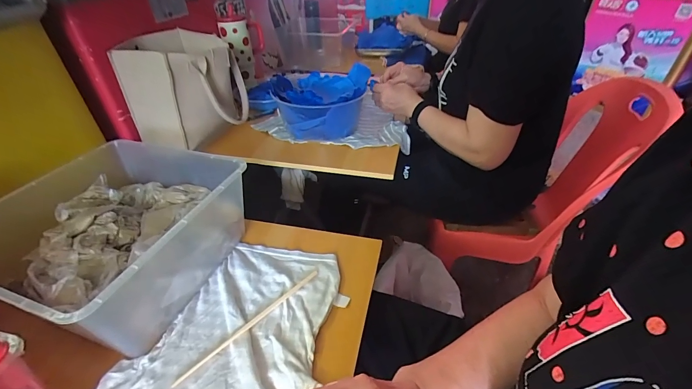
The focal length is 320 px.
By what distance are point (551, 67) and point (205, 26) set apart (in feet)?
2.93

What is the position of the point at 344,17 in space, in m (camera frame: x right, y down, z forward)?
(-0.008, -1.173, 2.113)

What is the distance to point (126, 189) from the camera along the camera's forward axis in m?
0.59

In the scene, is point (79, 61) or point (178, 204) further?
point (79, 61)

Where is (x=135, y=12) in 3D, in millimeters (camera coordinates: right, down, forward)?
(-464, -402, 704)

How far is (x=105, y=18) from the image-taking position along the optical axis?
0.69 metres

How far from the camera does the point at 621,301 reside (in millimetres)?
199

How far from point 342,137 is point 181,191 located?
36.9cm

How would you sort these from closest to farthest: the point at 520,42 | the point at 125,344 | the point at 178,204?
1. the point at 125,344
2. the point at 178,204
3. the point at 520,42

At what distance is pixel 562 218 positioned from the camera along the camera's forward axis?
0.71 meters

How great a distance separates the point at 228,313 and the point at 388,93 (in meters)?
0.60

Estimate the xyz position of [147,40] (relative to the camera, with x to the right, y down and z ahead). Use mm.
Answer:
(-440, -342, 709)

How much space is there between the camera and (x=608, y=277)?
8.55 inches

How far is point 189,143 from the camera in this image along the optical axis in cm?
69.0

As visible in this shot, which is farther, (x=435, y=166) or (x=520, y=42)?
(x=435, y=166)

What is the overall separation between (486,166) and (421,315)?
33.2 cm

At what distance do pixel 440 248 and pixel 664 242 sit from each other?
2.334 feet

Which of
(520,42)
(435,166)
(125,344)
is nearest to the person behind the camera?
(125,344)

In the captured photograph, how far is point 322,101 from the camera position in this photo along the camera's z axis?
666 mm

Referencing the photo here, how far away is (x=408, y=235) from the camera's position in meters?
1.18

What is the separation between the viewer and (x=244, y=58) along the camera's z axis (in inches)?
39.59

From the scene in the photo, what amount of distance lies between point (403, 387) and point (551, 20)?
0.67 meters
